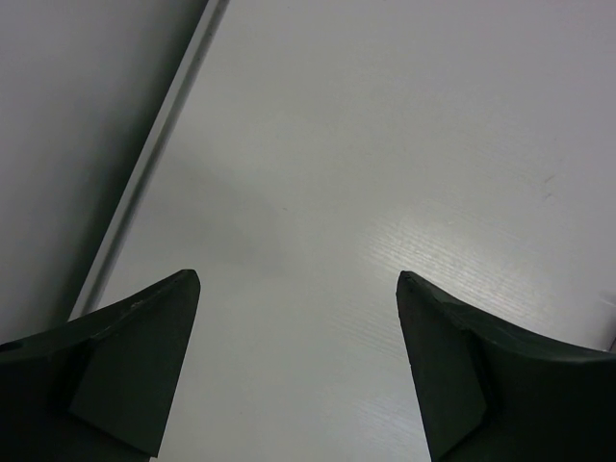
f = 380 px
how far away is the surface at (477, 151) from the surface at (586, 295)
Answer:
Around 17.8 centimeters.
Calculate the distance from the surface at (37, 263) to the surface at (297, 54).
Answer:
I get 32.4 centimeters.
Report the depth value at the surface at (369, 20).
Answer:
That's 35.6 centimeters.
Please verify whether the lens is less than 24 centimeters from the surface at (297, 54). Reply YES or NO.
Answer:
NO
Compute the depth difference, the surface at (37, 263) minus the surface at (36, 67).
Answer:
Around 8.8 centimeters deeper.
